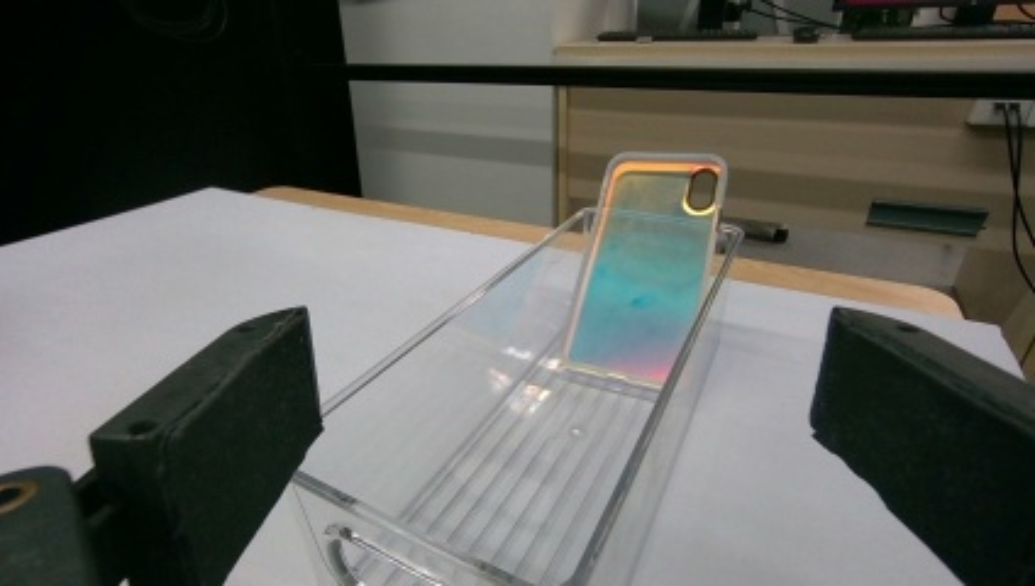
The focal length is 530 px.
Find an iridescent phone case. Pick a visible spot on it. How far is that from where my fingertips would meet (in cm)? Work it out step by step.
Where the fingertips would meet: at (557, 332), depth: about 11.2 cm
Iridescent phone case: at (648, 260), depth: about 31.8 cm
Ahead = object depth - fingertip depth = 31.8 - 11.2 = 20.6 cm
Right of the fingertips: about 7.1 cm
Down from the fingertips: about -2.8 cm
Total distance = sqrt(ahead^2 + right^2 + down^2) = sqrt(20.6^2 + 7.1^2 + (-2.8)^2) = 22.0 cm
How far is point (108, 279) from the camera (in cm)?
44.2
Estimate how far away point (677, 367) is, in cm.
18.7
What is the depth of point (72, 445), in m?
0.263
